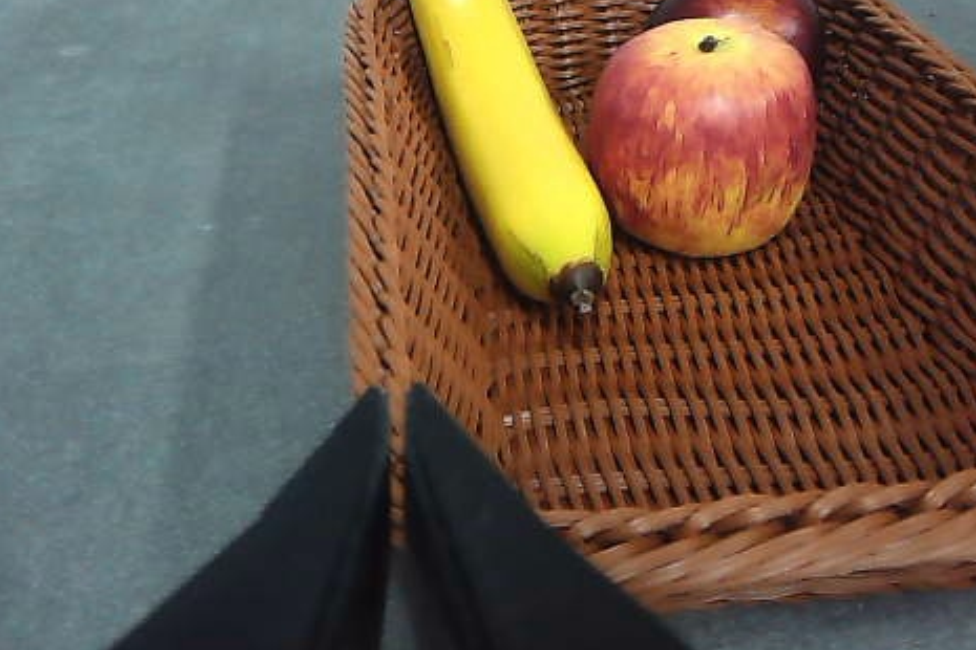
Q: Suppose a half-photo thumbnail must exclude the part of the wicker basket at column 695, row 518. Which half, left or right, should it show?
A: left
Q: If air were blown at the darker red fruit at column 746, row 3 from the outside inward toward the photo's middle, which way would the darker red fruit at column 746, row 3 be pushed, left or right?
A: left
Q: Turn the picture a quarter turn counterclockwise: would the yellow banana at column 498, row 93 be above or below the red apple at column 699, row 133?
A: below
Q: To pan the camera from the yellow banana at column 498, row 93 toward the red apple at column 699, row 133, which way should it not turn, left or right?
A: left
